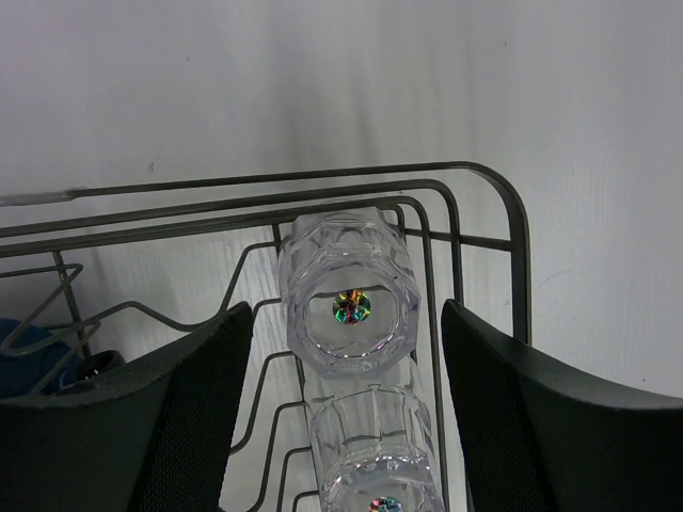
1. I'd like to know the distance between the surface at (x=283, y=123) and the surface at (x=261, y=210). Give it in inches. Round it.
The real-world distance between the surface at (x=283, y=123) and the surface at (x=261, y=210) is approximately 2 inches.
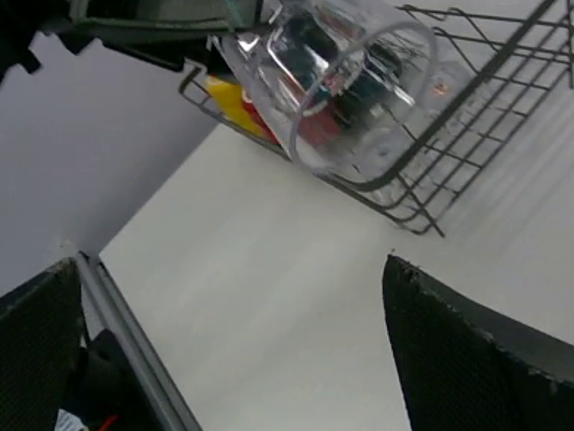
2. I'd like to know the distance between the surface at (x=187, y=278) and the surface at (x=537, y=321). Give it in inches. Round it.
The real-world distance between the surface at (x=187, y=278) and the surface at (x=537, y=321) is approximately 15 inches.
